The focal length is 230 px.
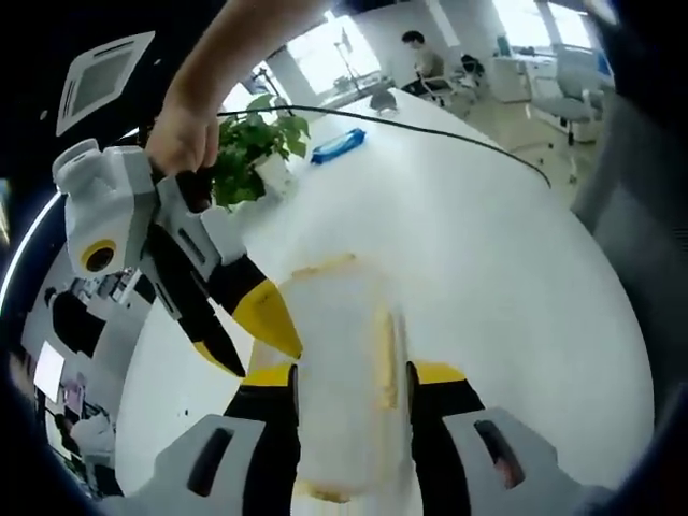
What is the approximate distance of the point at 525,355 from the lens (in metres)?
0.13

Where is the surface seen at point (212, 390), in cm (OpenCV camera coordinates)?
(-19.9, 19.1, 24.0)

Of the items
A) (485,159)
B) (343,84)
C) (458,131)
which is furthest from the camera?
(343,84)

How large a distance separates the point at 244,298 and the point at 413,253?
0.20 m

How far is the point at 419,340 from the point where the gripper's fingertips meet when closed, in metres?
0.09

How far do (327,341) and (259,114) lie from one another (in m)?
0.56

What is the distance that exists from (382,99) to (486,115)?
7.763 ft

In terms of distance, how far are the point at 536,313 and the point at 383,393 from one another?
0.15 m

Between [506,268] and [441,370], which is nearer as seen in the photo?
[441,370]

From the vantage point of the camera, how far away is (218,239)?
0.10 meters

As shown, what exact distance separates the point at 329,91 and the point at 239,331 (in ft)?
14.36

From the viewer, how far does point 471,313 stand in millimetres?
180

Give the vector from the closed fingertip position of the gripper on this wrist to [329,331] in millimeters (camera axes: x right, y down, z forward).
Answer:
(-21, 29, 111)

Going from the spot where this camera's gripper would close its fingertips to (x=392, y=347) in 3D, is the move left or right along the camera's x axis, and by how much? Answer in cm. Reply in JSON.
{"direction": "right", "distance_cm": 4.0}

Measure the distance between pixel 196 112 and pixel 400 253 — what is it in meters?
0.25

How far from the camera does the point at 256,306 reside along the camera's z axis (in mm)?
108

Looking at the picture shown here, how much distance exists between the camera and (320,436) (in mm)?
157

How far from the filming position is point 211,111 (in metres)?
0.13

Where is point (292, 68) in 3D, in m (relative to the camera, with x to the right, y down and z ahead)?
(-1.094, -3.551, 3.062)

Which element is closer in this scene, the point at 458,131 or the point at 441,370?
the point at 441,370

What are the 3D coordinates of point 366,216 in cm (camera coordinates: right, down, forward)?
(2.3, -6.3, 34.6)

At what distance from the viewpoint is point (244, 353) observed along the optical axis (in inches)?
10.42

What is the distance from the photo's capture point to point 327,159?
618 millimetres

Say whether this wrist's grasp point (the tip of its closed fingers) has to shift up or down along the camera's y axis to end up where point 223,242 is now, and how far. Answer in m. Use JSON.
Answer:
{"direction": "up", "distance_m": 0.059}

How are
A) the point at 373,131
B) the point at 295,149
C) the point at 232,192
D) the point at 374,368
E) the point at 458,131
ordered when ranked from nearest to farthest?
the point at 374,368
the point at 458,131
the point at 232,192
the point at 295,149
the point at 373,131

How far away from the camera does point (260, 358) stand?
0.25 m

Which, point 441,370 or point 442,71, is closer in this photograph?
point 441,370
